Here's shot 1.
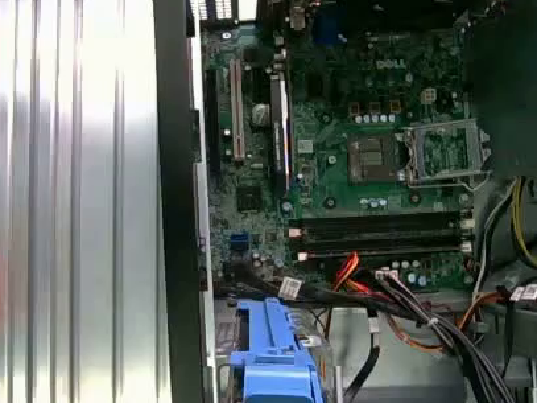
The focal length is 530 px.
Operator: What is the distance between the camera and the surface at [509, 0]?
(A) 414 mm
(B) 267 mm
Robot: A
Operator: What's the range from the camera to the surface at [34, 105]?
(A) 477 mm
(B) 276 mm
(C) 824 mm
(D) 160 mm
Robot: A
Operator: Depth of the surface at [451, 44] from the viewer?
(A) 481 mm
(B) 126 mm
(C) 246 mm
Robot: A
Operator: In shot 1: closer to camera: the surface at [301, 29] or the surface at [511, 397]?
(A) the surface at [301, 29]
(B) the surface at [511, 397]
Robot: B
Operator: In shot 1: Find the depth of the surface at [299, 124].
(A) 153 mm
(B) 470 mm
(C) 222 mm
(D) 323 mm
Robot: B
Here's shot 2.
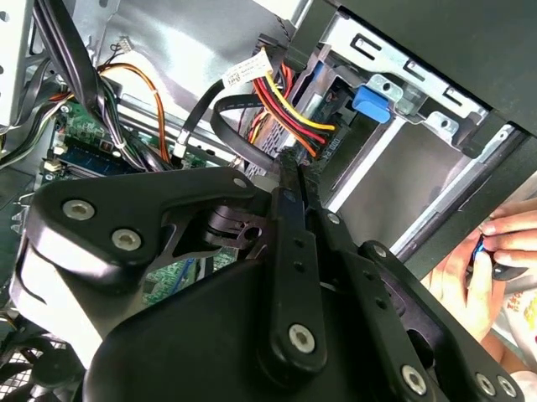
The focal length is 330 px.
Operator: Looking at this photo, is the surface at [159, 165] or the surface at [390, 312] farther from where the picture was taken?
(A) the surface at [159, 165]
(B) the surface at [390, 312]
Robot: A
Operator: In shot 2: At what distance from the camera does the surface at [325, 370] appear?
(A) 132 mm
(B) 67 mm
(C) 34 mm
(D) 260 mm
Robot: B
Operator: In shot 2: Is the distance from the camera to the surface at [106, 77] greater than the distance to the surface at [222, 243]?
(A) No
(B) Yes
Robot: B
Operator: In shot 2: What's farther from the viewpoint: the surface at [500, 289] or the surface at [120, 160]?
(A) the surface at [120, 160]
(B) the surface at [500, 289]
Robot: B
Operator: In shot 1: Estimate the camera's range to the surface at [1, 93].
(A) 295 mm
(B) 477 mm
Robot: B
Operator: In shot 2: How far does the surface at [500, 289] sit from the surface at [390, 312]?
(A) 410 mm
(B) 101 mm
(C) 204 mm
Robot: A
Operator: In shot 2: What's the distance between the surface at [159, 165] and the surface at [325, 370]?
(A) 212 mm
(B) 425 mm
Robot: A
